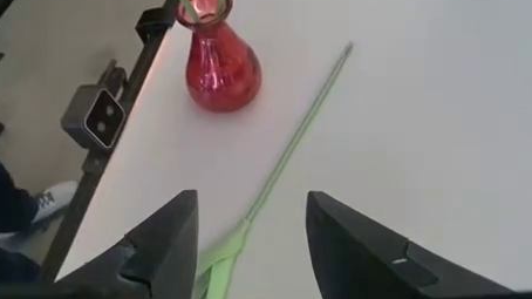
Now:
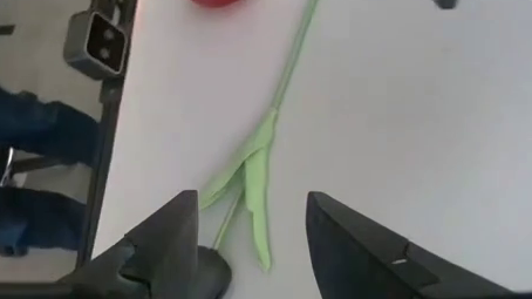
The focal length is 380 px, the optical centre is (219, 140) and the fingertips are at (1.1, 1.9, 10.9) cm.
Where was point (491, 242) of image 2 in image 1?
out of view
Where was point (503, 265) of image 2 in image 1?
out of view
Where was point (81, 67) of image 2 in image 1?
[74, 134]
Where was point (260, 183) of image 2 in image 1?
[221, 291]
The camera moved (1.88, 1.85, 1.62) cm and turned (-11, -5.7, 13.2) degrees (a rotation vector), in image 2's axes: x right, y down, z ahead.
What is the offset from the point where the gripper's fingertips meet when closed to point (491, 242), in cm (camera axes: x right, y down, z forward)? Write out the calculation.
Same point in image 1: out of view, so can't triangulate
Depth by eye ≈ 20.8 cm
Right of the camera ≈ 15.1 cm
Down from the camera ≈ 5.6 cm
From the fingertips = (right, down, depth) − fingertips = (15.1, 5.6, 20.8) − (1.1, 1.9, 10.9) = (14.0, 3.7, 9.9) cm
Between the fingers? no
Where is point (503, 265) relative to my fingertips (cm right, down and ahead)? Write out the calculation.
Same point in image 1: out of view, so can't triangulate
Depth by eye ≈ 20.3 cm
Right of the camera ≈ 15.3 cm
Down from the camera ≈ 6.8 cm
From the fingertips = (right, down, depth) − fingertips = (15.3, 6.8, 20.3) − (1.1, 1.9, 10.9) = (14.2, 4.9, 9.4) cm
Between the fingers? no
